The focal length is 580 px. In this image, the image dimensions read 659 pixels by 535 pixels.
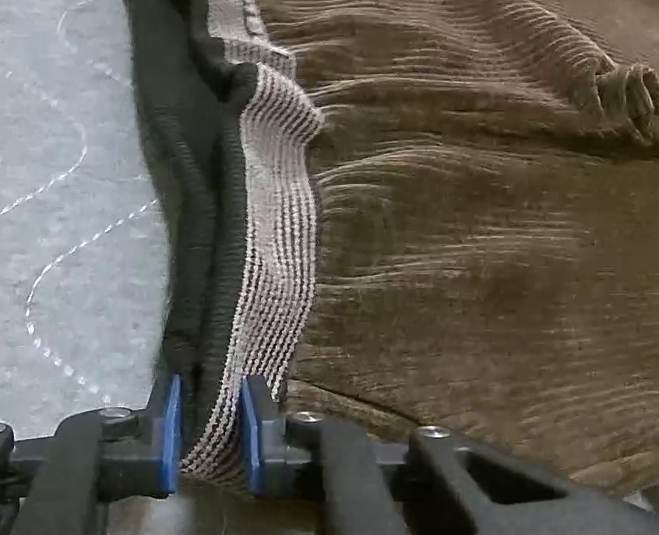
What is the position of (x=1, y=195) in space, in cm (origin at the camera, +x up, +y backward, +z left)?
(3.3, -23.1, 14.7)

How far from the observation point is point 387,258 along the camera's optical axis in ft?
0.767

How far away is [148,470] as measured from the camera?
93mm

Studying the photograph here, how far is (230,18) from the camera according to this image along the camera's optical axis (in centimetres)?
23.6

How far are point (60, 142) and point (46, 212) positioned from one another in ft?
0.134

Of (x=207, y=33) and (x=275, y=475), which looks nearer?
(x=275, y=475)

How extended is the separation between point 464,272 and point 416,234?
1.07 inches

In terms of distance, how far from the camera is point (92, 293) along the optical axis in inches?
9.00

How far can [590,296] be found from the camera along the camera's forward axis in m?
0.283

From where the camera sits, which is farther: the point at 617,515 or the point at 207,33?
the point at 207,33

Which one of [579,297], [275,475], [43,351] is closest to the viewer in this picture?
[275,475]

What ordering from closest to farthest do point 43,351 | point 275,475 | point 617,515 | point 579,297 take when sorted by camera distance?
1. point 617,515
2. point 275,475
3. point 43,351
4. point 579,297

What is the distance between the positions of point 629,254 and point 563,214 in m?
0.057

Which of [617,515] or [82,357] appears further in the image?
[82,357]

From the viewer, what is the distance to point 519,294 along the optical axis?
259 mm

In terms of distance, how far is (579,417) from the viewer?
0.249 metres

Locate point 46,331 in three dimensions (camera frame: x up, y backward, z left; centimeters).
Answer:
(-2.7, -21.5, 11.4)

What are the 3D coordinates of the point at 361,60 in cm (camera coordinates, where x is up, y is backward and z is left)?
(10.3, -27.7, -1.9)

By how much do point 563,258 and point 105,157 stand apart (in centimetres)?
23.3

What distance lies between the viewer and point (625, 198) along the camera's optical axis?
33.0cm

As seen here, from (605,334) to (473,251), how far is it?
0.093m

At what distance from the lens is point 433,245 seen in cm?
24.6

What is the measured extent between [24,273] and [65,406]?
0.061m
